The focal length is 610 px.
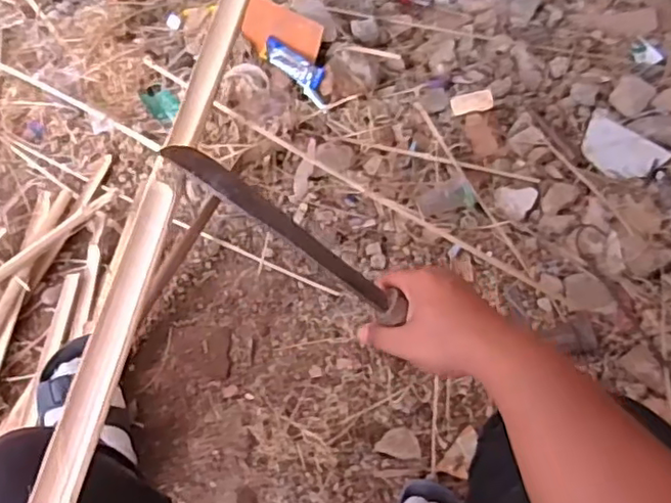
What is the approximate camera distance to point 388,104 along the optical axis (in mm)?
1222

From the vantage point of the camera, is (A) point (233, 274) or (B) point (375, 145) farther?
(B) point (375, 145)

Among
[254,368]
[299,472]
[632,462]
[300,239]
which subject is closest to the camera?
[632,462]

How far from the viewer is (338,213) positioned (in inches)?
43.87

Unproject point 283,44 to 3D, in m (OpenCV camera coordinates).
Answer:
(-0.104, -0.419, 1.242)

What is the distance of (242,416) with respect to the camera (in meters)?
0.893

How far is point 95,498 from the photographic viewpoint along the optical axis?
414 mm

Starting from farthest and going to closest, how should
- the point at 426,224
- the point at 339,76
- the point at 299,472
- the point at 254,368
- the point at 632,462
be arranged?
the point at 339,76, the point at 426,224, the point at 254,368, the point at 299,472, the point at 632,462

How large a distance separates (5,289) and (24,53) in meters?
0.539

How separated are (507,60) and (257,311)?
767 mm

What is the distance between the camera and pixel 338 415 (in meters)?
0.904

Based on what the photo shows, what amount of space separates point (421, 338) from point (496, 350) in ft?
0.213

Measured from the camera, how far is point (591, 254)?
1054 millimetres

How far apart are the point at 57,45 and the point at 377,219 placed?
769 millimetres

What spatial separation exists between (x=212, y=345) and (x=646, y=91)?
102.5cm

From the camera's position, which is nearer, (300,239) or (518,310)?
(300,239)

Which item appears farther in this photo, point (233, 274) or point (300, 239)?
point (233, 274)

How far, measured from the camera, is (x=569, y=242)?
106.3 cm

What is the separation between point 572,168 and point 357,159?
40.2 centimetres

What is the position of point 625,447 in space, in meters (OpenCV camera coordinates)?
(0.178, 0.120, 0.377)

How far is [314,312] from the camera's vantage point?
0.989 m

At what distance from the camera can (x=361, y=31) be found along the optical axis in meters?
1.311

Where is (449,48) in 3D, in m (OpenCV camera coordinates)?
(0.250, -0.444, 1.346)
